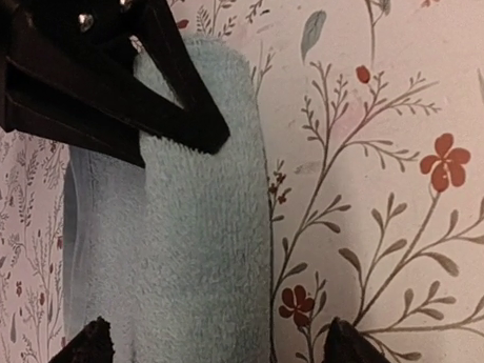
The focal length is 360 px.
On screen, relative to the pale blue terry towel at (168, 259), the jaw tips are lower.
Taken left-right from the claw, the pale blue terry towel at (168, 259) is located 1.6 cm to the left.
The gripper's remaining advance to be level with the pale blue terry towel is 2.1 cm.
